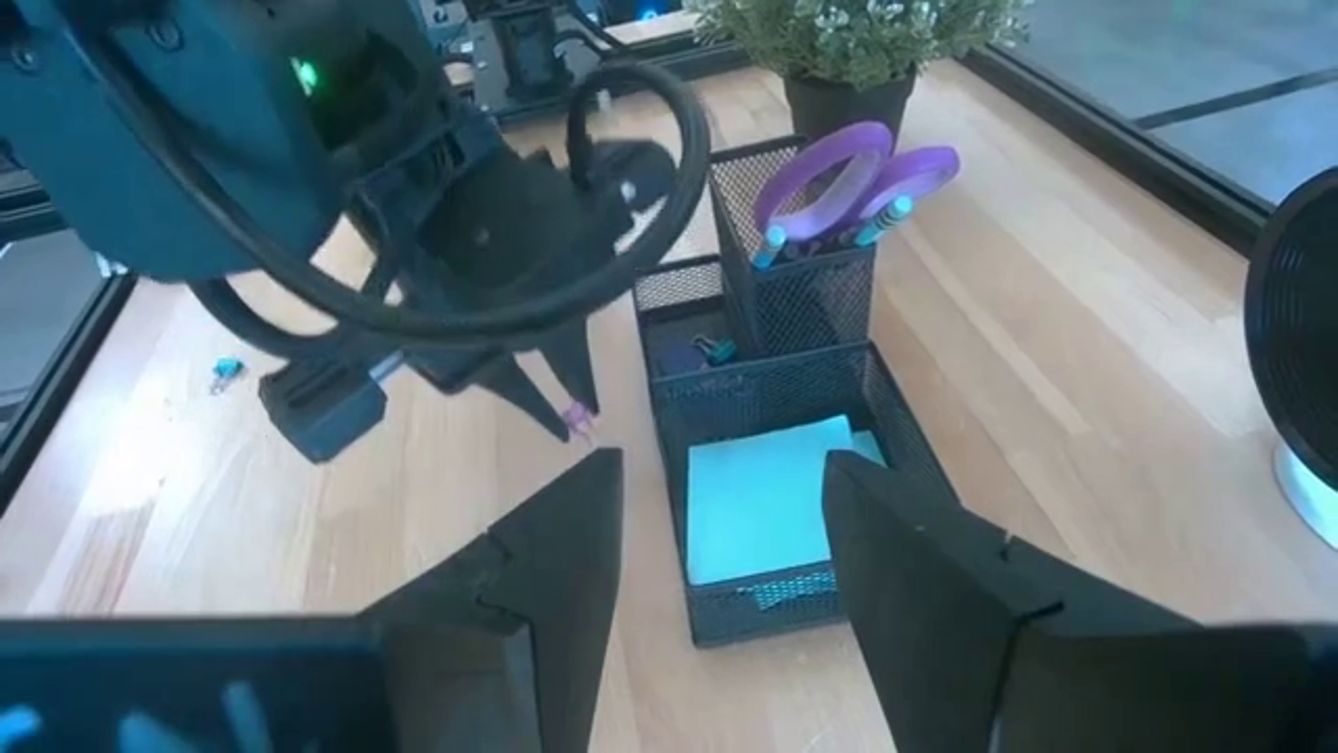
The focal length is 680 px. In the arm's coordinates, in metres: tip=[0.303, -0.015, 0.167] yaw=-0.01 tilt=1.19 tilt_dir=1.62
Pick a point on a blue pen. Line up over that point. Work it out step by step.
Blue pen: pixel (893, 212)
Where the gripper would land: below the image
Offset right in the image: about 0.064 m
Offset up in the image: about 0.150 m
Image right, in the arm's axes = (cos(yaw), sin(yaw)) = (cos(-0.01), sin(-0.01)) = (1.000, -0.010)
Image up, in the arm's axes = (-sin(yaw), cos(yaw)) = (0.010, 1.000)
Move = offset right * image right + offset up * image up = 0.064 * (1.000, -0.010) + 0.150 * (0.010, 1.000) = (0.066, 0.149) m
New position = tip + move = (0.303, -0.015) + (0.066, 0.149) = (0.369, 0.134) m
Distance to move = sqrt(0.066^2 + 0.149^2) = 0.163 m
Lined up already (within 0.02 m)? 0.163 >= 0.02, so no
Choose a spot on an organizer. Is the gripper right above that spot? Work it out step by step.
Organizer: pixel (801, 295)
Where the gripper would land: below the image
Offset right in the image: about 0.032 m
Offset up in the image: about 0.167 m
Image right, in the arm's axes = (cos(yaw), sin(yaw)) = (cos(-0.01), sin(-0.01)) = (1.000, -0.010)
Image up, in the arm's axes = (-sin(yaw), cos(yaw)) = (0.010, 1.000)
Move = offset right * image right + offset up * image up = 0.032 * (1.000, -0.010) + 0.167 * (0.010, 1.000) = (0.034, 0.167) m
New position = tip + move = (0.303, -0.015) + (0.034, 0.167) = (0.337, 0.152) m
Distance to move = sqrt(0.034^2 + 0.167^2) = 0.170 m
Lined up (within 0.02 m)? 0.170 >= 0.02, so no
